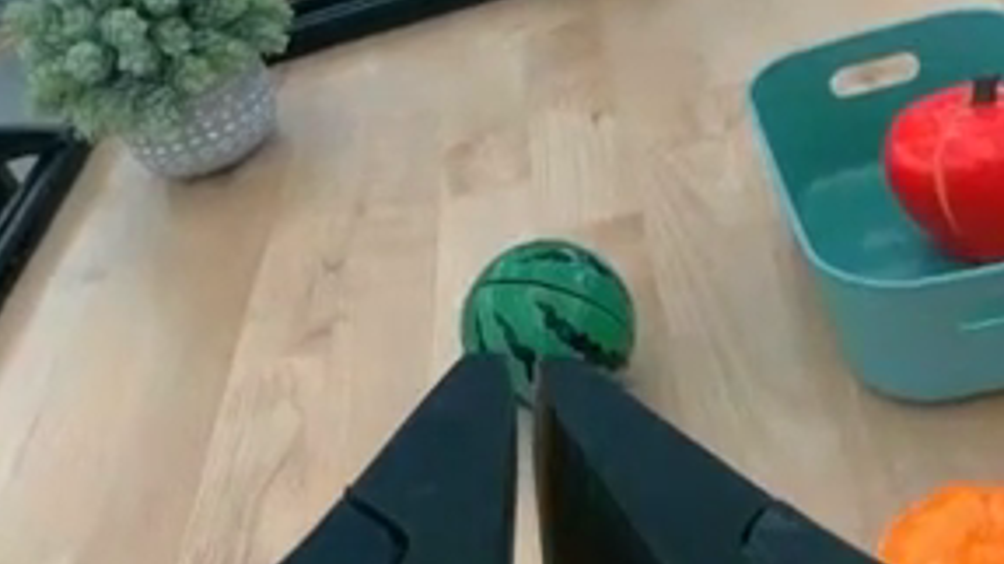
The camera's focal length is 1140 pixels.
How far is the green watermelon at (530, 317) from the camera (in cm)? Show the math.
Actual size ≈ 5.7 cm
Edges: (464, 336), (626, 291)
Apparent size = √((626 - 464)² + (336 - 291)²) = 168 px
Distance = focal length × actual size / apparent size = 1140 × 5.7 / 168 = 38.7 cm
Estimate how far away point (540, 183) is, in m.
0.545
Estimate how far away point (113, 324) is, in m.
0.566
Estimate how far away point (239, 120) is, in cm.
64.3
